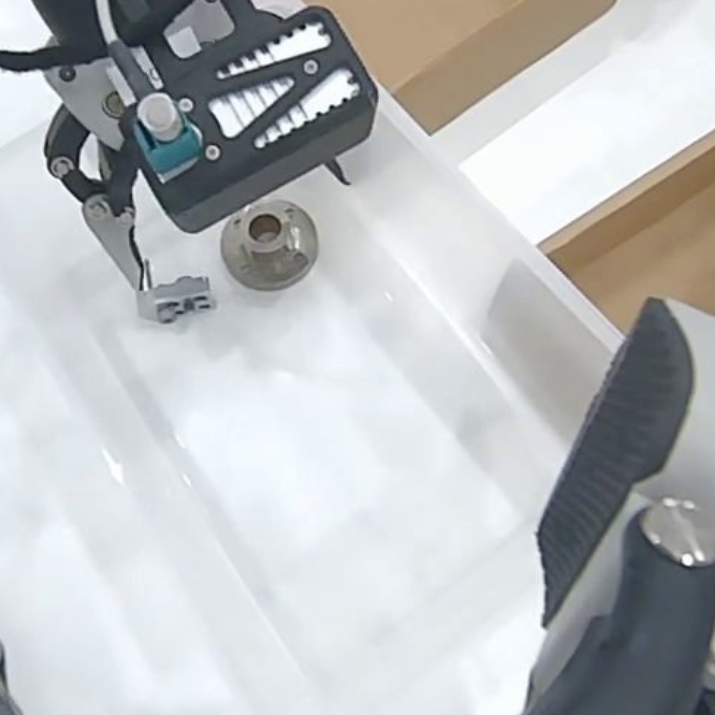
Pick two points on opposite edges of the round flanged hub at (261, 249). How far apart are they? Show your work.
True span ≈ 5.5 cm
Opposite edges: (223, 262), (316, 231)
Apparent span = √((316 − 223)² + (262 − 231)²) = 98 px
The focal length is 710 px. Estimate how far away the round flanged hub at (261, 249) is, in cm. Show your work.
Distance = focal length × true span ÷ apparent span = 710 × 5.5 ÷ 98 = 39.8 cm
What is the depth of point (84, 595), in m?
0.342
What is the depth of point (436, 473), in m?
0.352
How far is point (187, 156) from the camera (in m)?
0.188
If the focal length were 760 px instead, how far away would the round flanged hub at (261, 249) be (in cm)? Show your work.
Distance = focal length × true span ÷ apparent span = 760 × 5.5 ÷ 98 = 42.7 cm
